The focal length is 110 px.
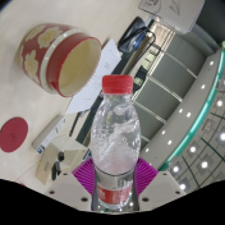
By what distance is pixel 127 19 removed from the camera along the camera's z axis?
0.299 meters

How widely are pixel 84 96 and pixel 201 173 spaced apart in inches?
100.62

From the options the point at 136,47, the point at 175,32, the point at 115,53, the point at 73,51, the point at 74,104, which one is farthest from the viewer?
the point at 175,32

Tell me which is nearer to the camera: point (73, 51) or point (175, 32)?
point (73, 51)

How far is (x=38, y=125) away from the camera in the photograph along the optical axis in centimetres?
23.6

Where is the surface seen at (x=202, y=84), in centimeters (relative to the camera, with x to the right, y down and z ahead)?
(340.7, -105.7, 308.1)

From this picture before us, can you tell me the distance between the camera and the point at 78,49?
9.0cm

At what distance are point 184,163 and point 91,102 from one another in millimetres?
2934

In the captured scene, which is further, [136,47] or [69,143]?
[136,47]

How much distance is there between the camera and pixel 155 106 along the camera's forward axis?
4880mm

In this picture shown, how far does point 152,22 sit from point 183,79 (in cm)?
304.9

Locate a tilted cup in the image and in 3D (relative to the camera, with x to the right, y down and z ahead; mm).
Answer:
(59, 58), at (-47, -47, 81)

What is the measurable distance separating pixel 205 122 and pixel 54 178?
339.8cm

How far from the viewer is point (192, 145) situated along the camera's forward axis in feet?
7.693

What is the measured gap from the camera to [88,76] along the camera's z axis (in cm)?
14.6

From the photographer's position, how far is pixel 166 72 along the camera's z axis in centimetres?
424.4

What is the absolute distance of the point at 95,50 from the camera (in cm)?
11.8

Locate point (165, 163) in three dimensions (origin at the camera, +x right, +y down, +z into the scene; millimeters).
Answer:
(1747, 1676, 3125)
